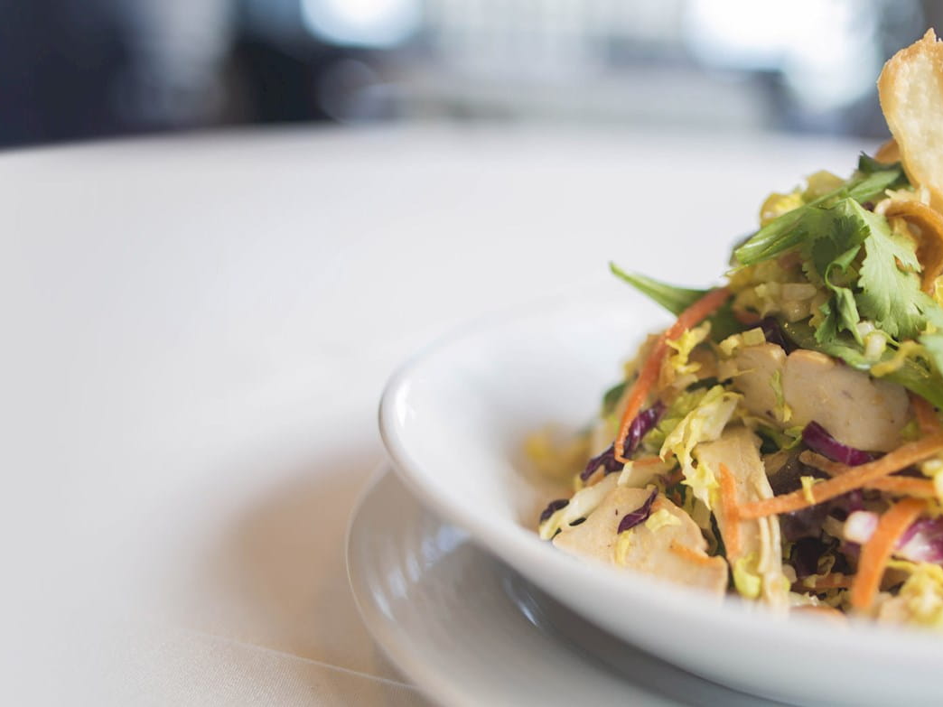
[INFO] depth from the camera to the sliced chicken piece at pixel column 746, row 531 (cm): 28
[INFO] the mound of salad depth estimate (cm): 29
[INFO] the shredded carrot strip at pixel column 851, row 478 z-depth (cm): 28
